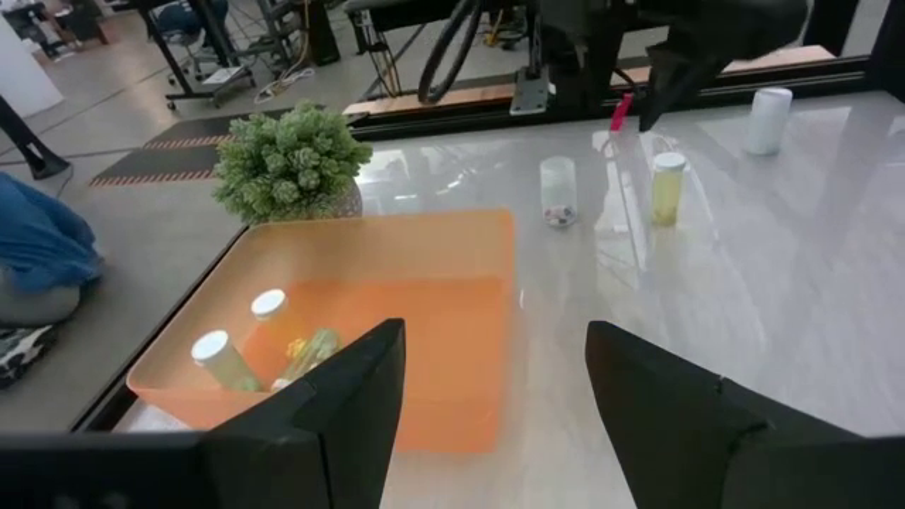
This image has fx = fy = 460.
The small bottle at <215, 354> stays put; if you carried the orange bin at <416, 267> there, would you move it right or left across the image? left
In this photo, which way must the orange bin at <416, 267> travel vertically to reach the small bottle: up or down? down
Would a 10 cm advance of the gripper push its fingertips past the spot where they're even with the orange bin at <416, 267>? no
